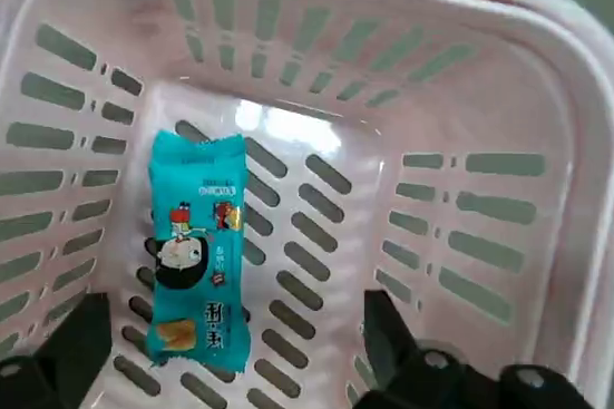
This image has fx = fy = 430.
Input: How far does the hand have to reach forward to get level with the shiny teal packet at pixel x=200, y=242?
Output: 2.9 inches more.
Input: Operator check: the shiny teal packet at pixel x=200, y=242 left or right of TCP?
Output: Left, as far as I can tell.
